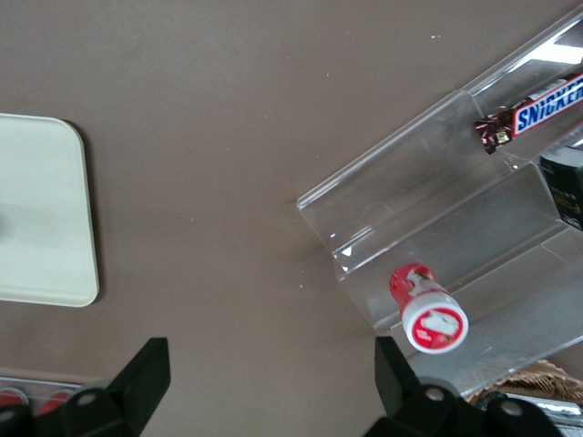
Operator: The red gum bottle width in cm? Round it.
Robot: 5 cm
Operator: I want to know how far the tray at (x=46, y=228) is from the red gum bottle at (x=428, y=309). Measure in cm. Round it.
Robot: 50 cm
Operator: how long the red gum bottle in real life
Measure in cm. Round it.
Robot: 9 cm
